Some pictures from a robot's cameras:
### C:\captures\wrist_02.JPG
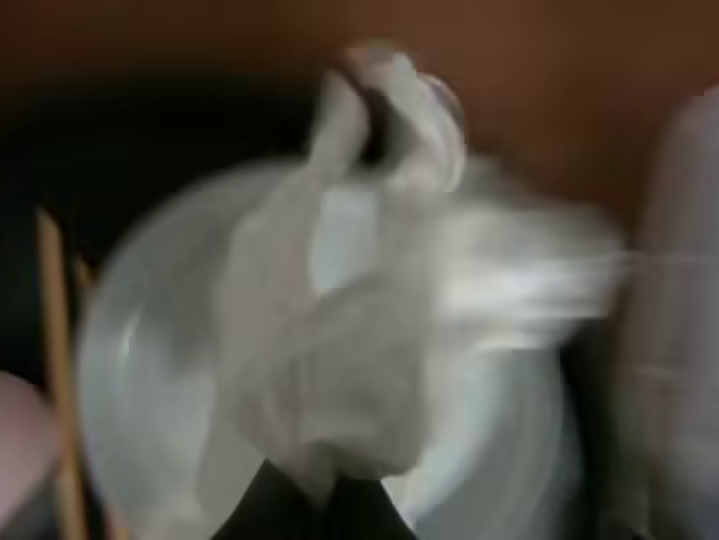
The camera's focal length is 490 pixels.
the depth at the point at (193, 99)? Along the camera's viewing axis, the point at (193, 99) is 201 millimeters out.
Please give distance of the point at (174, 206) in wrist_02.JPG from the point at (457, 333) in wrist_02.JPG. The segment joining the point at (174, 206) in wrist_02.JPG and the point at (457, 333) in wrist_02.JPG has a length of 130 millimeters.
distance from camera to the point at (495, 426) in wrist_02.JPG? The z-distance from the camera to the point at (495, 426) in wrist_02.JPG is 212 millimeters.
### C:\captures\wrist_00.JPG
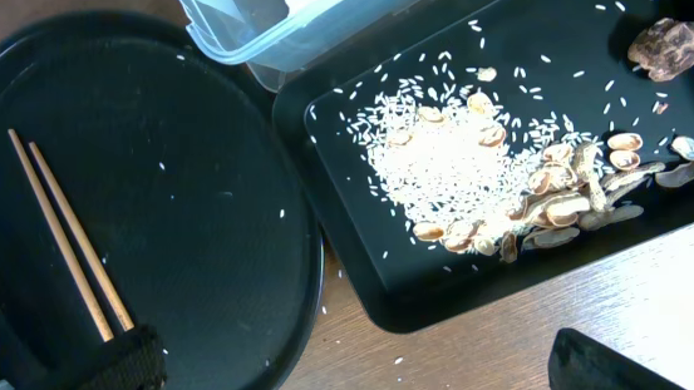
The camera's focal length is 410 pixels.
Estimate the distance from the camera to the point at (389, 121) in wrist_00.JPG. The point at (389, 121) in wrist_00.JPG is at a depth of 298 millimeters.
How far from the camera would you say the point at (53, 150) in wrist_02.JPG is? The distance between the lens and the point at (53, 150) in wrist_02.JPG is 199 millimeters.
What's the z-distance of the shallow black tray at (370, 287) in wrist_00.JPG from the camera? From the lens, the shallow black tray at (370, 287) in wrist_00.JPG is about 301 millimeters away.
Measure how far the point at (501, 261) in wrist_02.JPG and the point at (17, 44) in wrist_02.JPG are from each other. Taking depth into account, the point at (501, 261) in wrist_02.JPG and the point at (17, 44) in wrist_02.JPG are 229 millimeters apart.
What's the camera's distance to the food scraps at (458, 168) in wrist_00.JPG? The image puts the food scraps at (458, 168) in wrist_00.JPG at a depth of 290 millimeters.
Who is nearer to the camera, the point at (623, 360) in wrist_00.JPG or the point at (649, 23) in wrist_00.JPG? Of the point at (623, 360) in wrist_00.JPG and the point at (649, 23) in wrist_00.JPG, the lower depth value goes to the point at (623, 360) in wrist_00.JPG.
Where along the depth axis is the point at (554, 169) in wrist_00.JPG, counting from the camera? Measured from the camera, the point at (554, 169) in wrist_00.JPG is 275 millimeters away.
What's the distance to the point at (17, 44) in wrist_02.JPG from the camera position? The point at (17, 44) in wrist_02.JPG lies at roughly 199 millimeters from the camera.
